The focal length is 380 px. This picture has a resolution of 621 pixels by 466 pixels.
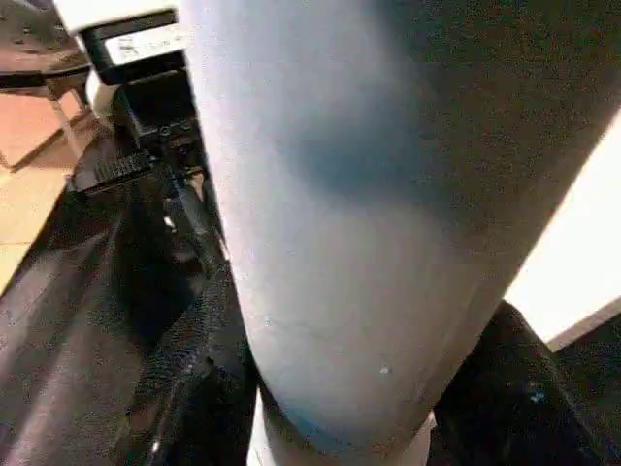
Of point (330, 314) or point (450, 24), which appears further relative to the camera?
point (330, 314)

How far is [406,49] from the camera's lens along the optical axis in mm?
35

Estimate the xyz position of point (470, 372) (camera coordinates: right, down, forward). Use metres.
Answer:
(0.031, 0.027, 0.075)

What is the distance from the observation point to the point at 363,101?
3.8 centimetres

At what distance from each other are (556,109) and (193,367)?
0.209 ft

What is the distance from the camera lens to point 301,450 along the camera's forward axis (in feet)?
0.288

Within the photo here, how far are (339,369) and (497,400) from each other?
3.0 centimetres

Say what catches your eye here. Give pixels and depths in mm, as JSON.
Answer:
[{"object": "leg", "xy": [340, 195], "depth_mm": 45}]

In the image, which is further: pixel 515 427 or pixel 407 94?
pixel 515 427

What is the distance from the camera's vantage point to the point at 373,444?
0.266 ft

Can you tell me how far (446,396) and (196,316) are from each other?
2.11 inches

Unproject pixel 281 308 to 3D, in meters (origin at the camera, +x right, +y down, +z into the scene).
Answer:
(-0.005, 0.012, 0.061)

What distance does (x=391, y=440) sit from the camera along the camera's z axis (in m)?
0.082

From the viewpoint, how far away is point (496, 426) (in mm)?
69

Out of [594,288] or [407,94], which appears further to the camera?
[594,288]

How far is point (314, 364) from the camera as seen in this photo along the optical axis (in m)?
0.066

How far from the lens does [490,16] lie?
33 mm
